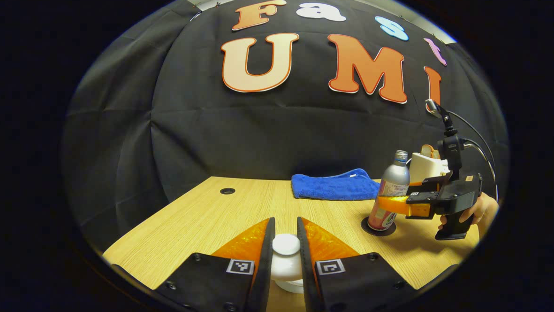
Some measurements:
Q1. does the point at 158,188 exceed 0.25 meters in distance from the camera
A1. Yes

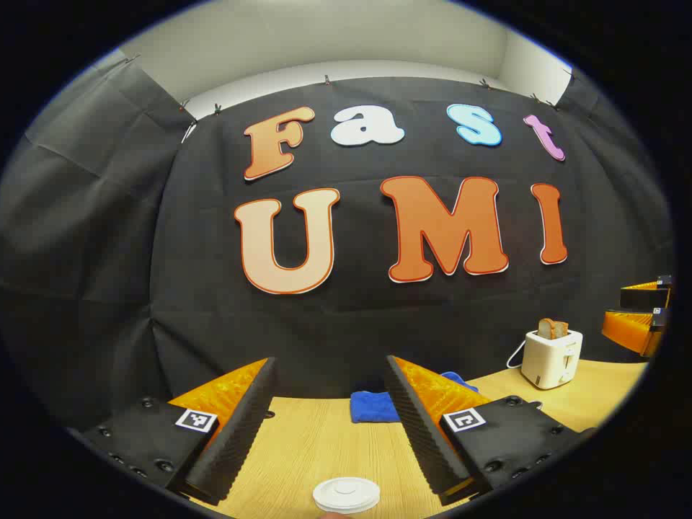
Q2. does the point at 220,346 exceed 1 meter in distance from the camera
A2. No

